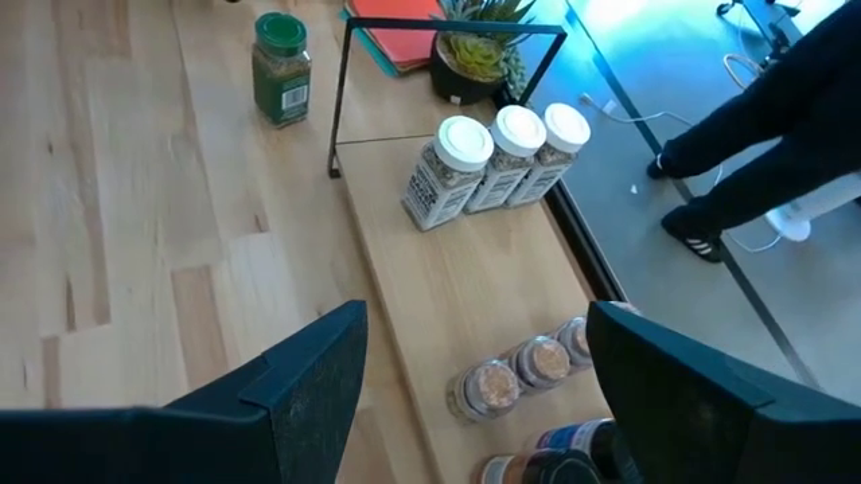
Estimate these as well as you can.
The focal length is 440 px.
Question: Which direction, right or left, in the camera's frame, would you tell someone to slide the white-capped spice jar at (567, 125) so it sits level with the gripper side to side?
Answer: left

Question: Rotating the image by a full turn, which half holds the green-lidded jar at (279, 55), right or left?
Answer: left

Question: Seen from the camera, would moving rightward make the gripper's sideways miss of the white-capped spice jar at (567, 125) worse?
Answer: no

